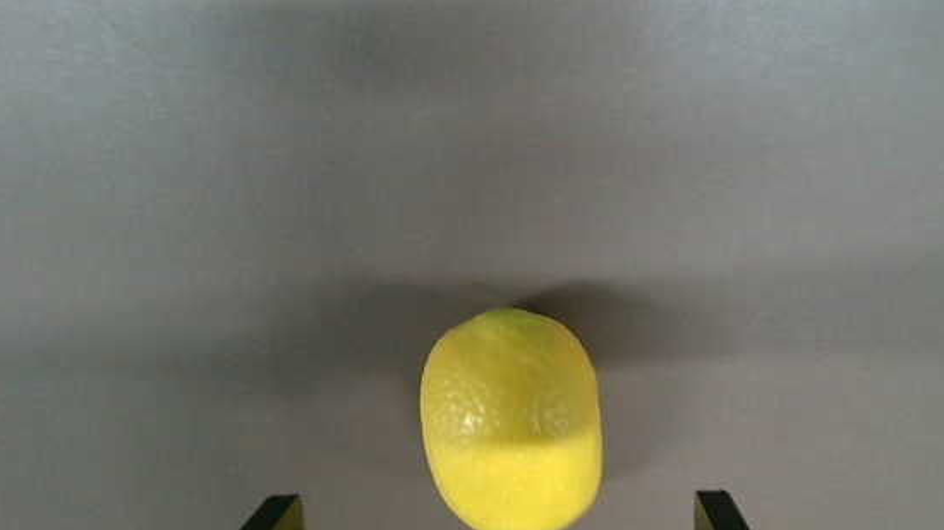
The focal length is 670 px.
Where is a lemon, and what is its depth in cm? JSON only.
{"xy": [510, 422], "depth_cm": 20.8}
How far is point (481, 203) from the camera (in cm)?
23.9
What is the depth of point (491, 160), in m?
0.23
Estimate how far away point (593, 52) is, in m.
0.22
